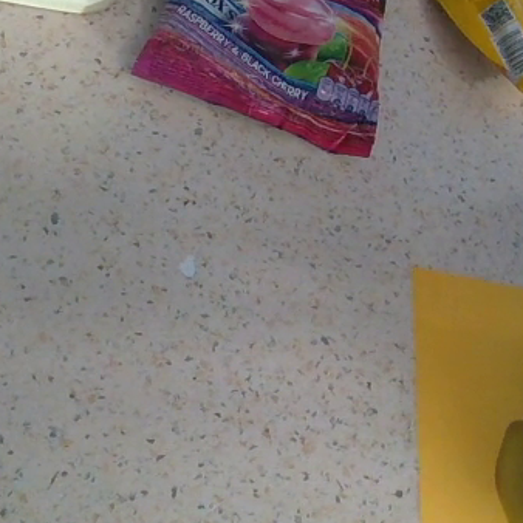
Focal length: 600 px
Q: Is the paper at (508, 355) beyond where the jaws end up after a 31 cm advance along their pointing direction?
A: No.
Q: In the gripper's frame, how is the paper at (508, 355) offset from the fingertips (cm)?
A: Right by 16.2 cm, down by 12.6 cm and forward by 18.2 cm.
